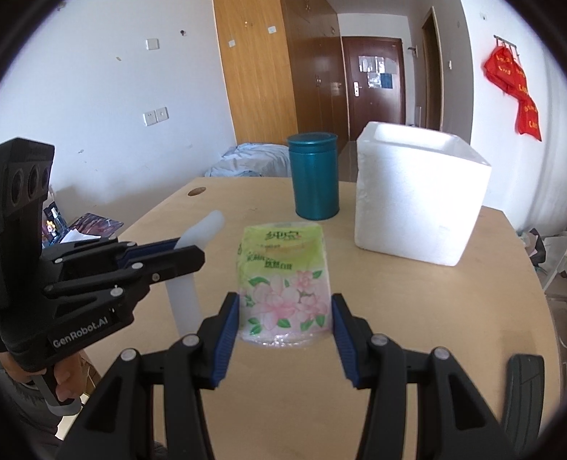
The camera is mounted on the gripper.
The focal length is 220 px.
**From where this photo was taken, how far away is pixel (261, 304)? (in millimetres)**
From the lens, pixel (261, 304) is about 111 millimetres away.

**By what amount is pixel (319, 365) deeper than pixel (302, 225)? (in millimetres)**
Seen from the camera, pixel (319, 365) lies further off than pixel (302, 225) by about 48 millimetres.

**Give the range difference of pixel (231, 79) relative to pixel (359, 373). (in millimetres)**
The distance from the camera to pixel (231, 79) minus the distance to pixel (359, 373) comes out to 1411 millimetres.

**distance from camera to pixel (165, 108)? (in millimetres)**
Measured from the camera, pixel (165, 108) is 1092 millimetres away.

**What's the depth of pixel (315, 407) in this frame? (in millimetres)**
The distance from the camera to pixel (315, 407) is 149 millimetres.

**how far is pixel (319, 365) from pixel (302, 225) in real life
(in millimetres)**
The Euclidean distance from pixel (302, 225) to pixel (319, 365) measures 144 millimetres.

